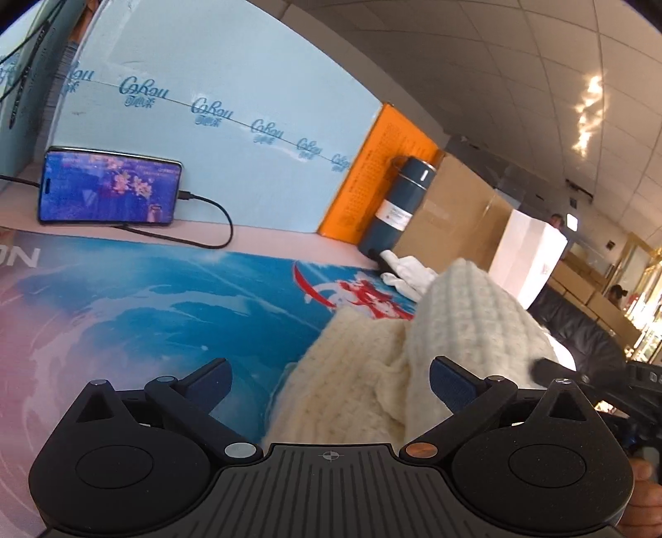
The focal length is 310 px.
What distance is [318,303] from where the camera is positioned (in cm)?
33.3

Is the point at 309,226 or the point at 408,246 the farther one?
the point at 408,246

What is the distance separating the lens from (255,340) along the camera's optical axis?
0.750 feet

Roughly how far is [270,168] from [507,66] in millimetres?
3222

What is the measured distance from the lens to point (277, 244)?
43.1cm

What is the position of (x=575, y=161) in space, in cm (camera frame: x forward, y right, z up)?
(291.9, 323.7, 164.2)

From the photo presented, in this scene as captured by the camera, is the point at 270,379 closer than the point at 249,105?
Yes

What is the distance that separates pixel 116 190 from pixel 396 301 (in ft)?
1.30

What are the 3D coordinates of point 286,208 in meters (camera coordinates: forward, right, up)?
(0.476, -0.073, 0.121)

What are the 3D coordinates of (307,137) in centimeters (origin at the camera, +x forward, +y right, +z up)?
(41.1, -3.7, 21.3)

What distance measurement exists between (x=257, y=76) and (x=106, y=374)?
0.34 m

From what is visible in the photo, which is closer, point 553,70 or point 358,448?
point 358,448

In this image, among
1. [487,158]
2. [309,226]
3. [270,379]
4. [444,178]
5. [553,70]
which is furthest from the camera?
[487,158]

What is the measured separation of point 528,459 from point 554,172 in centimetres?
543.0

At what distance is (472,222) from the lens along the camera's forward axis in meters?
0.72

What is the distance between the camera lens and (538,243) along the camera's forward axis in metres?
0.60

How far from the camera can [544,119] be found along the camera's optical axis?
2622 millimetres

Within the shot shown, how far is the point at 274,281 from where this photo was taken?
32.8 centimetres

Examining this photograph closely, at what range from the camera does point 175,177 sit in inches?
11.46

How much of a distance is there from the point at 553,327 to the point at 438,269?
144.3 centimetres

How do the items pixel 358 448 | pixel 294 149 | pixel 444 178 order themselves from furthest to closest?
1. pixel 444 178
2. pixel 294 149
3. pixel 358 448

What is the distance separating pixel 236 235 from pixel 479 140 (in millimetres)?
5875

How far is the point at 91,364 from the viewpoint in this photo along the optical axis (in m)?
0.13
